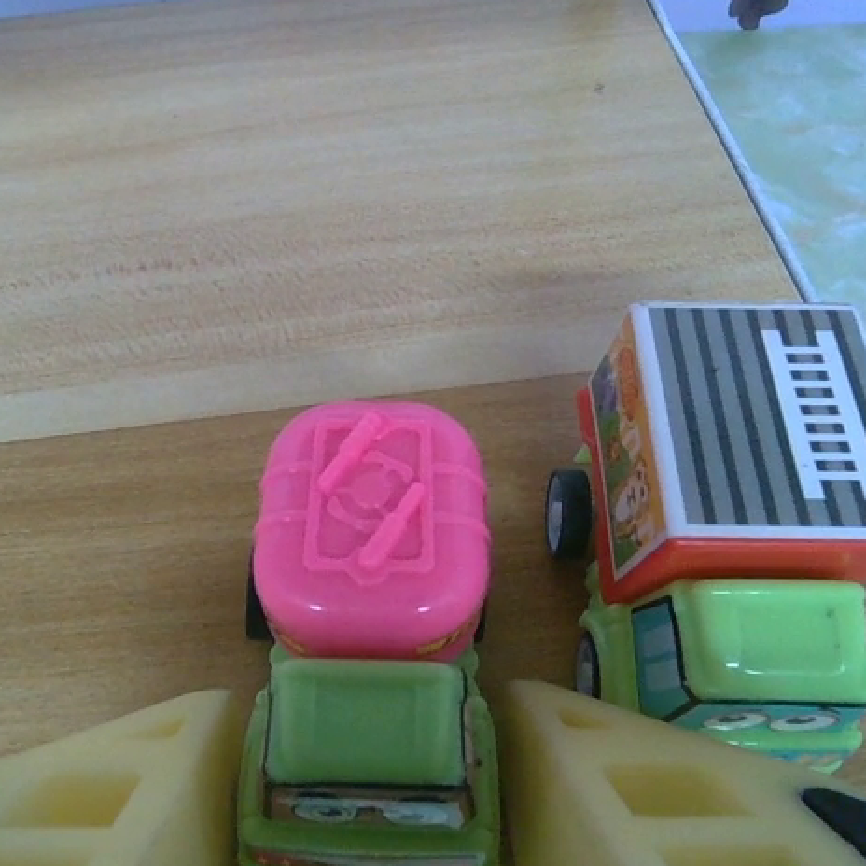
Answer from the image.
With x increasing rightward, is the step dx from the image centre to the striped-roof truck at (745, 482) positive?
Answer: yes
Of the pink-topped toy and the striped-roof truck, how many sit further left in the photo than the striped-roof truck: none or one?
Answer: one
